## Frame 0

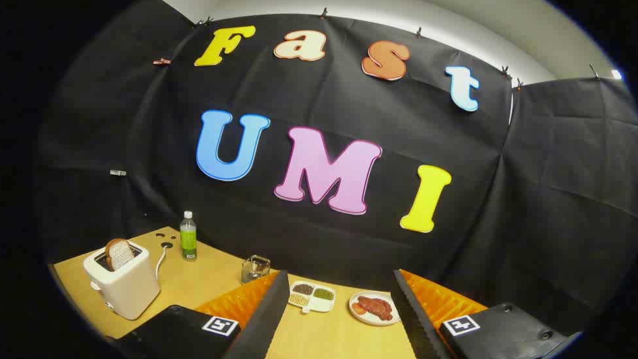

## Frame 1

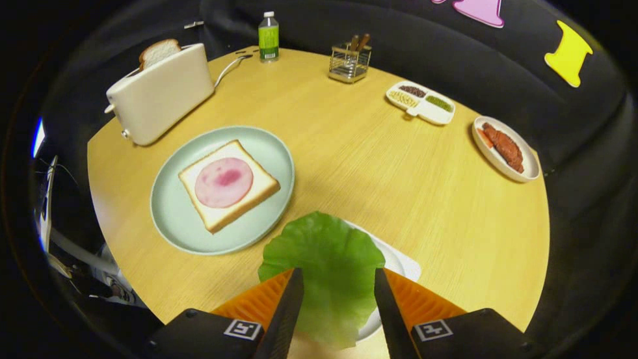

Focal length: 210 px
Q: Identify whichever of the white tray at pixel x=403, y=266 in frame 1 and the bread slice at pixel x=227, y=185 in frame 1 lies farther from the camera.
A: The bread slice.
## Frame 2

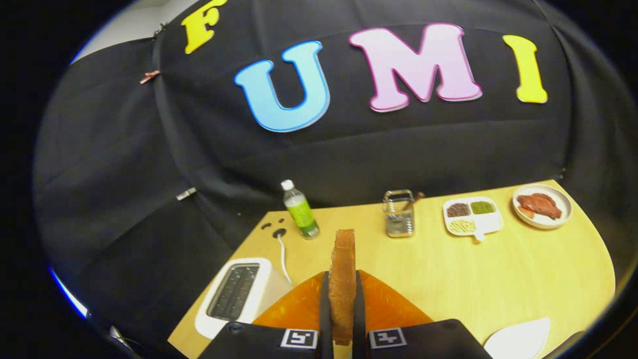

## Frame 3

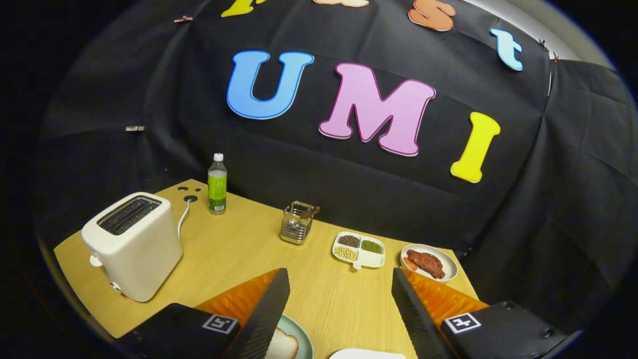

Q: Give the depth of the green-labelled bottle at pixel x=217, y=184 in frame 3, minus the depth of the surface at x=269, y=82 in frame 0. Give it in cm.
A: -17.8 cm.
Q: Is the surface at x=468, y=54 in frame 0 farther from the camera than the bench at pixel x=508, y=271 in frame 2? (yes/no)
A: Yes.
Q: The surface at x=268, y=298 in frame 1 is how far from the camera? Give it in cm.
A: About 10.1 cm.
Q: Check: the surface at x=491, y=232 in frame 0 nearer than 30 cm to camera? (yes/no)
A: No.
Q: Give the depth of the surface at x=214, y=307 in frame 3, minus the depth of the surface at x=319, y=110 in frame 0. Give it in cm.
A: -67.2 cm.
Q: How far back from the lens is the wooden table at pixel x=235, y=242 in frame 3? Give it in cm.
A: About 50.2 cm.
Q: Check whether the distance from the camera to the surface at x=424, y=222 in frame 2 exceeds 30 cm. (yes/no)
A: Yes.
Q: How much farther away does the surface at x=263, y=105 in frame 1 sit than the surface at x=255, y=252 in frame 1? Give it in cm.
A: About 18.0 cm.
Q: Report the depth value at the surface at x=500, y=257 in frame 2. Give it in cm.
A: About 29.8 cm.
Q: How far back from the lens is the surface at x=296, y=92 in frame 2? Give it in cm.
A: About 61.3 cm.
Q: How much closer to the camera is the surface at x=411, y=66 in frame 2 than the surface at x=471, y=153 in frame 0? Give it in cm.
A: 22.6 cm.
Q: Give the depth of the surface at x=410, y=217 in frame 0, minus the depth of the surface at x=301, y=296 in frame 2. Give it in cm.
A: 63.0 cm.
